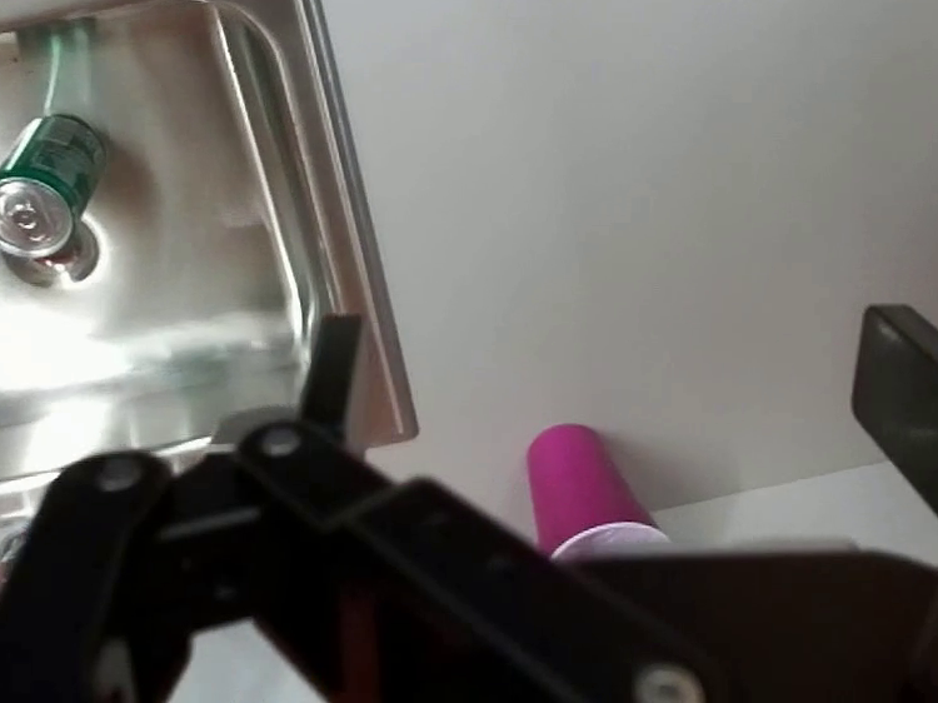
longest side of the can: 100 mm.
depth reading for the can: 547 mm.
